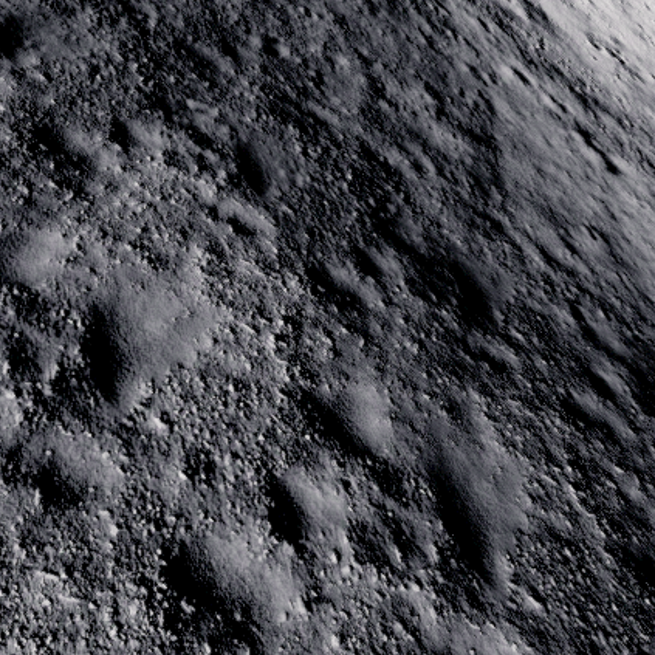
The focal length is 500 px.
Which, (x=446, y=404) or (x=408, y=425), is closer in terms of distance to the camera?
(x=408, y=425)

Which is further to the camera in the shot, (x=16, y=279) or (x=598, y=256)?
(x=598, y=256)

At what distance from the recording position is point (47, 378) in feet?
14.9

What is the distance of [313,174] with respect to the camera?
864 centimetres

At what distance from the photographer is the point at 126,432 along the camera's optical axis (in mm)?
4503

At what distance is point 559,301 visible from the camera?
947 centimetres

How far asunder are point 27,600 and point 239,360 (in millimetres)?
2888

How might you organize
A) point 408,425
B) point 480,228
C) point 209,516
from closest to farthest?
point 209,516 < point 408,425 < point 480,228

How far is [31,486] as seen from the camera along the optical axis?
3884mm

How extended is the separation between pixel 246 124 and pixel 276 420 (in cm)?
583

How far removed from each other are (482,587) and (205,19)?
1125cm

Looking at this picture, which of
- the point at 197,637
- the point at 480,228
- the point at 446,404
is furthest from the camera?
the point at 480,228

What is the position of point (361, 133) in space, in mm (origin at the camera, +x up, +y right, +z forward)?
(3946, 652, 10257)

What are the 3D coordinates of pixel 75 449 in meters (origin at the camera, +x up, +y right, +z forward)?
(-1.08, -2.24, 4.21)

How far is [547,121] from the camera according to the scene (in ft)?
52.8

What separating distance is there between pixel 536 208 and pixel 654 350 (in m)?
3.99

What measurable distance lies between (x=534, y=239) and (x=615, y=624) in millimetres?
7417

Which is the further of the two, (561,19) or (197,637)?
(561,19)

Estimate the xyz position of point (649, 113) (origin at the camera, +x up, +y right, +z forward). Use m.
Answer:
(8.27, 12.39, 20.29)

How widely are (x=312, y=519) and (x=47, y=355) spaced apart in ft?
9.93

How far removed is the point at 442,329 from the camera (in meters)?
7.41

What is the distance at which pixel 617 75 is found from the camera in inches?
846

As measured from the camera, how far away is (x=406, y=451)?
5.62m
